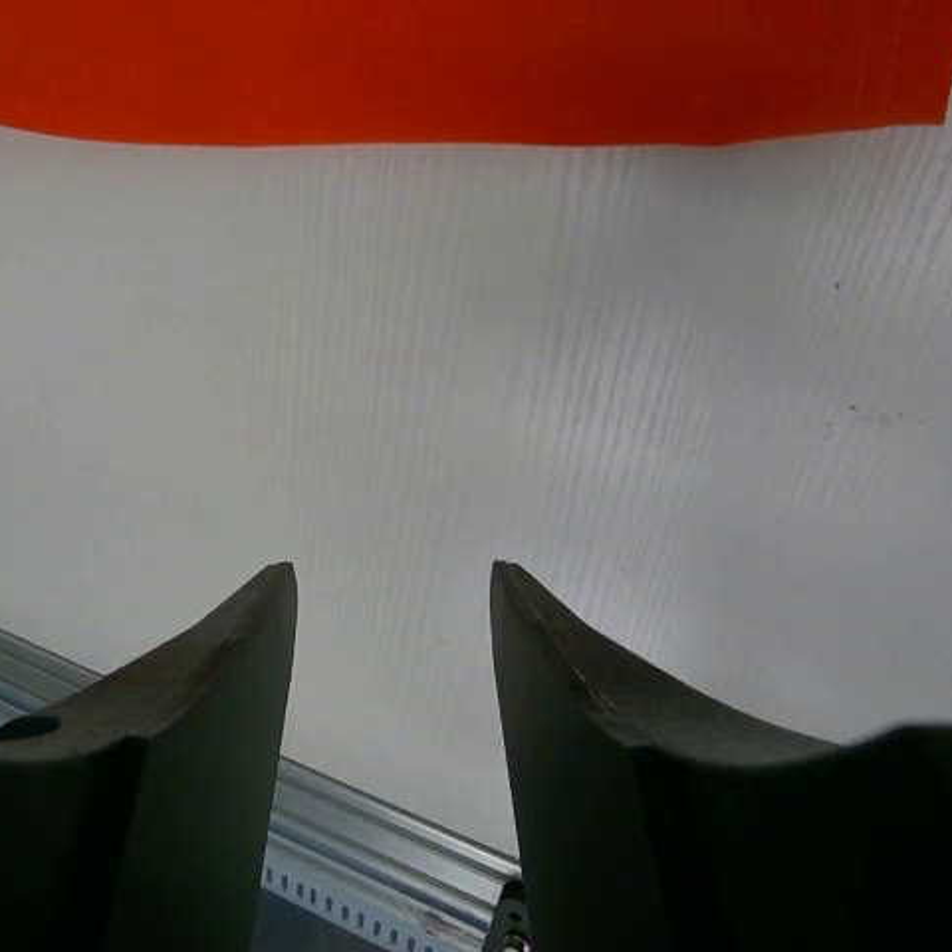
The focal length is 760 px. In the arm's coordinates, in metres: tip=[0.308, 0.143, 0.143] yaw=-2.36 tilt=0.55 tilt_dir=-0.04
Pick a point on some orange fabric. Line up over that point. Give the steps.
Orange fabric: at (131, 70)
Spot straight below the gripper: (545, 369)
Offset right in the picture ≈ -0.134 m
Offset up in the picture ≈ 0.092 m
Picture right, in the arm's axes = (cos(yaw), sin(yaw)) = (cos(-2.36), sin(-2.36)) = (-0.710, -0.704)
Picture up, in the arm's axes = (-sin(yaw), cos(yaw)) = (0.704, -0.710)
Move = offset right × picture right + offset up × picture up = -0.134 × (-0.710, -0.704) + 0.092 × (0.704, -0.710) = (0.160, 0.029) m
Goal = tip + move = (0.308, 0.143) + (0.160, 0.029) = (0.468, 0.172) m
Distance to move = √(0.160² + 0.029²) = 0.163 m
Lined up before moving (within 0.02 m)? 0.163 ≥ 0.02, so no
